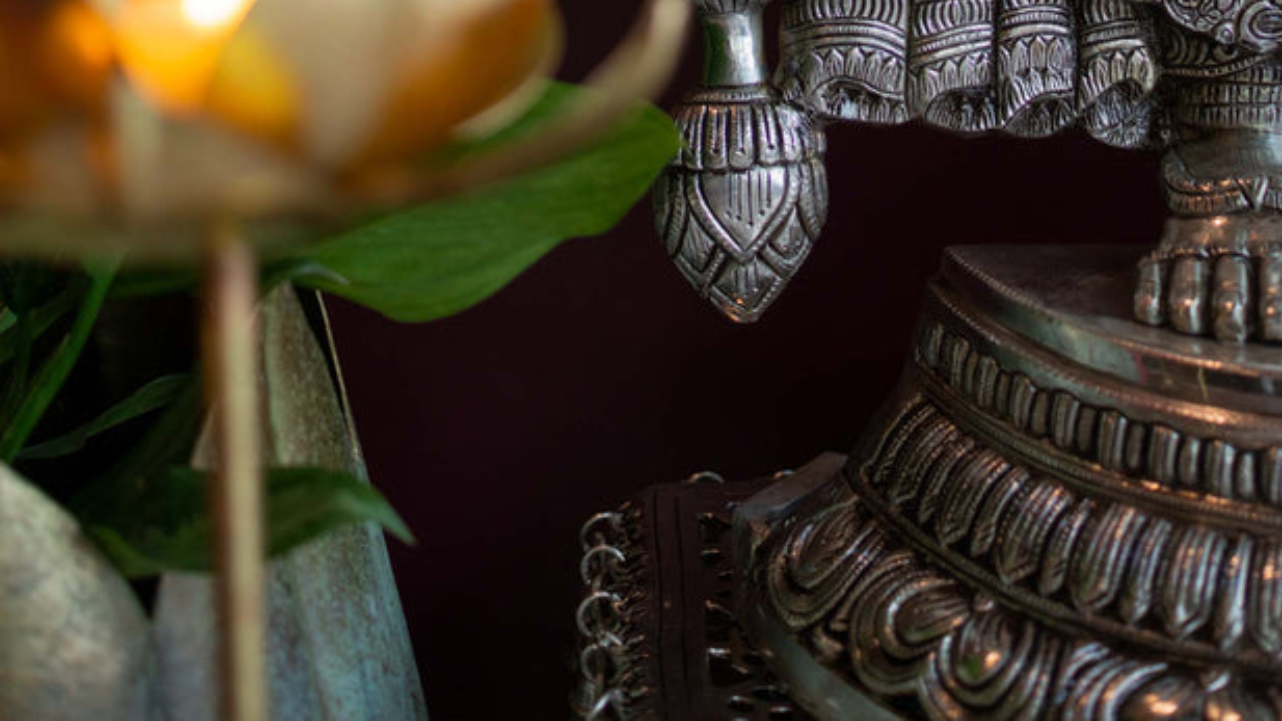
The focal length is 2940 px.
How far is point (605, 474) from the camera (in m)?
1.119
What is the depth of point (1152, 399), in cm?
85.1
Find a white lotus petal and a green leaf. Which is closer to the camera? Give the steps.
White lotus petal: pixel (335, 1), depth ≈ 59.1 cm
Green leaf: pixel (491, 225), depth ≈ 78.0 cm
Depths: 59.1 < 78.0
Closer: white lotus petal
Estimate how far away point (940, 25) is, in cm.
91.1
